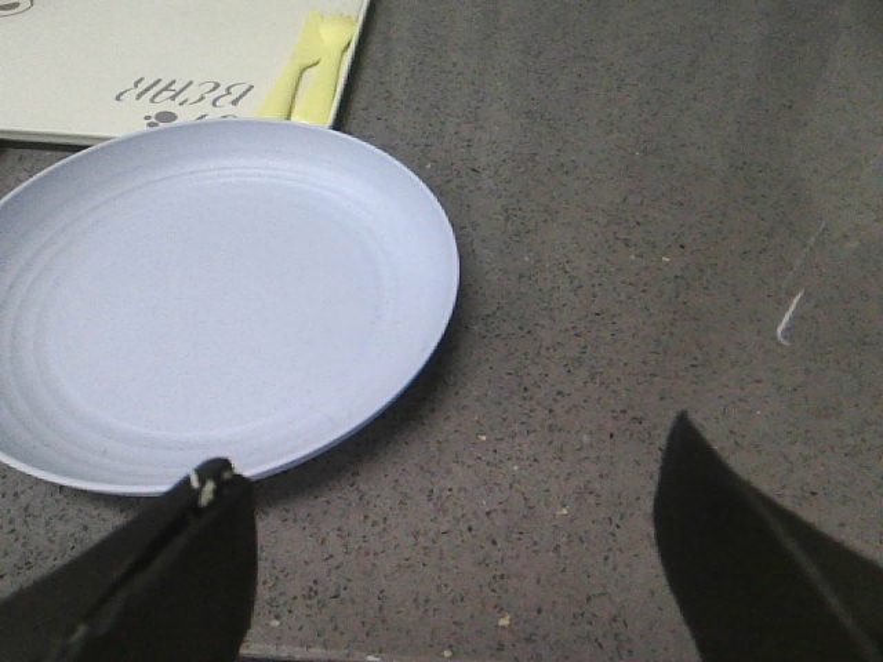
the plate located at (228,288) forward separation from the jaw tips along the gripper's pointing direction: 21.9 centimetres.
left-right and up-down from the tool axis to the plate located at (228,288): Left: 10.7 centimetres, down: 3.5 centimetres.
